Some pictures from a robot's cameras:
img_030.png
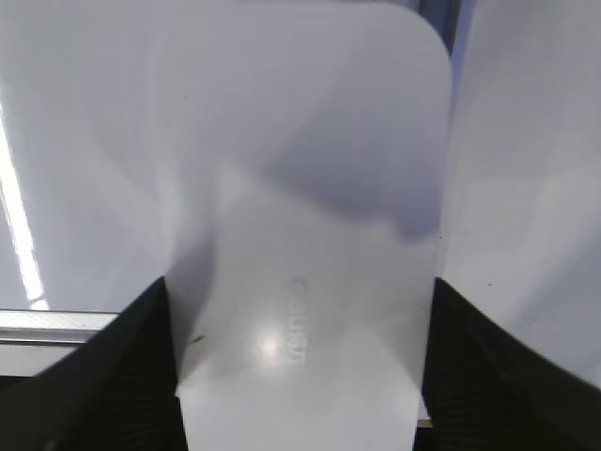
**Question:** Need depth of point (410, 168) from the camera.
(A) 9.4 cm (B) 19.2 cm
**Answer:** A

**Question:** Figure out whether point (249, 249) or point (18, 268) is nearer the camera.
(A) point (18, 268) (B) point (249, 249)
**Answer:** B

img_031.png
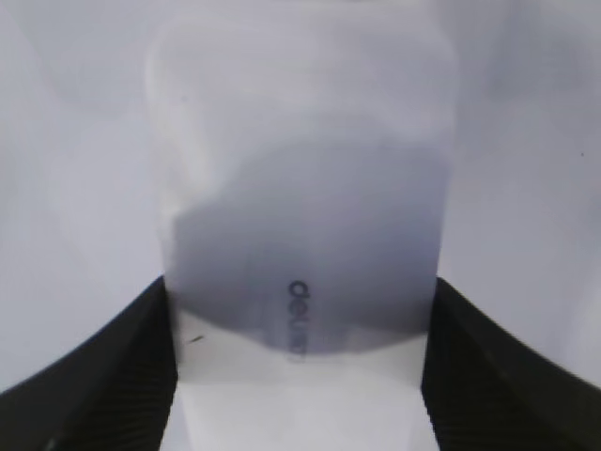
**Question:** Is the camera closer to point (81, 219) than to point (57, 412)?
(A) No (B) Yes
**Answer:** A

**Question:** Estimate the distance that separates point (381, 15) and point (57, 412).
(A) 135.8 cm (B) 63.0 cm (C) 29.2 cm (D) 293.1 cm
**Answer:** C

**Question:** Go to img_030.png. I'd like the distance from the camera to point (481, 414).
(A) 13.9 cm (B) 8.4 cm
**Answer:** B

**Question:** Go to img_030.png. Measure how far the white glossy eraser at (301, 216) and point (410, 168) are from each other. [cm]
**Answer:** 2.4 cm.

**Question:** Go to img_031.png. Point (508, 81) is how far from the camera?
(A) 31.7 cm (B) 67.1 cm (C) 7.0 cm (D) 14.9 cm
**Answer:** A

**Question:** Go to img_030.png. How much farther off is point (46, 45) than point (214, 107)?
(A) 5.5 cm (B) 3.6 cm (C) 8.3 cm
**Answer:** C

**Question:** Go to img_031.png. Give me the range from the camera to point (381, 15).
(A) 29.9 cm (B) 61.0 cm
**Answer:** A

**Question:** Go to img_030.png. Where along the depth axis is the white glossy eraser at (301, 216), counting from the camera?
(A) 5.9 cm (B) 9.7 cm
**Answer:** B

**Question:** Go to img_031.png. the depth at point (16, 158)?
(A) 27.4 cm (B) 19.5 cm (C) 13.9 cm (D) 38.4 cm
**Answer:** A

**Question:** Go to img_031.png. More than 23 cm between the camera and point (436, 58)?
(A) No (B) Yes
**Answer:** B

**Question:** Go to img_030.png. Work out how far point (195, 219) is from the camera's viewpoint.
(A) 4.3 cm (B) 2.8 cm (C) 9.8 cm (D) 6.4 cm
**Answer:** C

